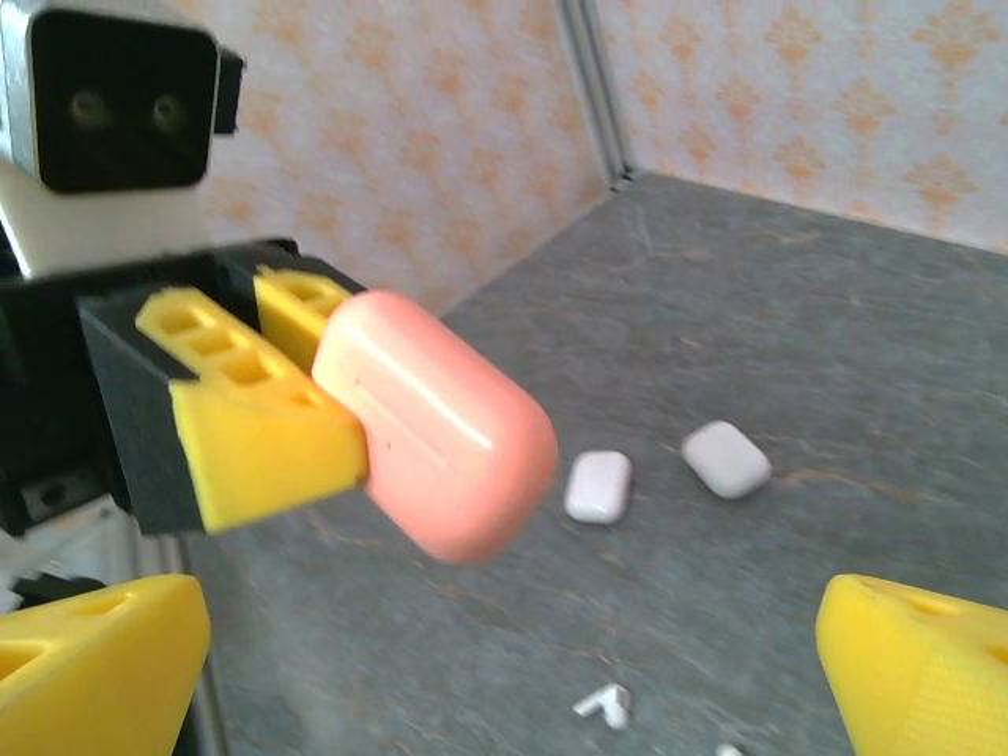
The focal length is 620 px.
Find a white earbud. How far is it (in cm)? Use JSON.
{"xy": [607, 703], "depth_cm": 35.8}
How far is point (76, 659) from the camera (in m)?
0.067
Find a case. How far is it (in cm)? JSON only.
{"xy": [443, 427], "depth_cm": 11.9}
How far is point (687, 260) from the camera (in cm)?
65.3
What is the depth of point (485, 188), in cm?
80.9
